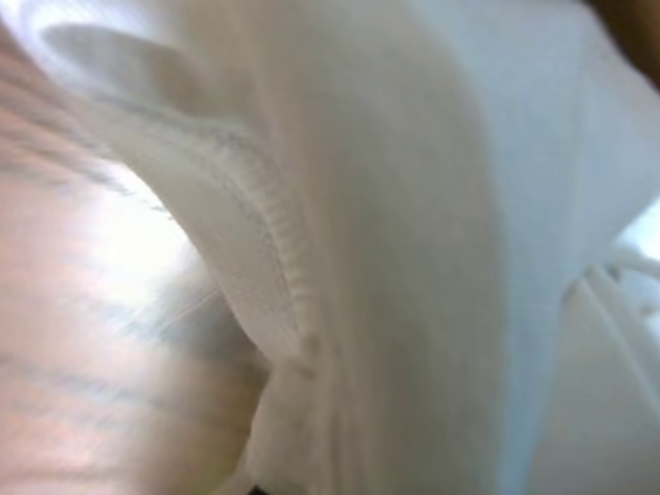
How long would a straight line from the surface at 88,114 to the surface at 160,286 be?
Somewhere around 5.8 cm.
Let me know the depth of the surface at 59,103.
12.4 cm or so.
Q: distance between the surface at 121,348 and the surface at 59,103?
Around 8.4 cm, point to point.
Depth comparison between the surface at 160,286 and the surface at 151,410: which is farther?
My answer is the surface at 151,410.
Please tell me the depth of the surface at 121,348 as seen from the camera.
16.4 cm.
How much distance separates the camera from the surface at 2,338?
Close to 15.6 cm.
What depth would a depth sensor at the camera report for the surface at 32,131?
Estimated at 12.7 cm.
